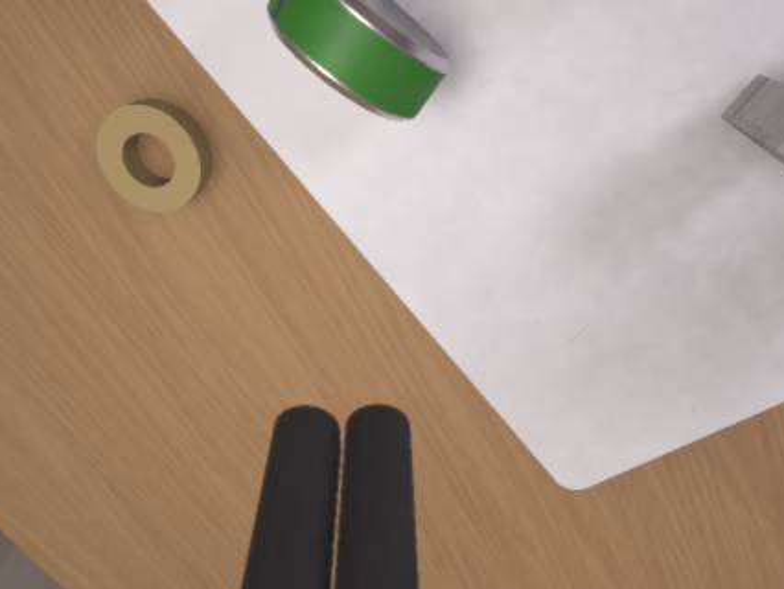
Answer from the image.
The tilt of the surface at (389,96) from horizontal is 39 deg.
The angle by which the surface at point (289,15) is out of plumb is 51 deg.
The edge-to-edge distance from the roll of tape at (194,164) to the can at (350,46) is 9.0 centimeters.
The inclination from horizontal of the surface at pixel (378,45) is 15 deg.
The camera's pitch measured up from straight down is 28 deg.
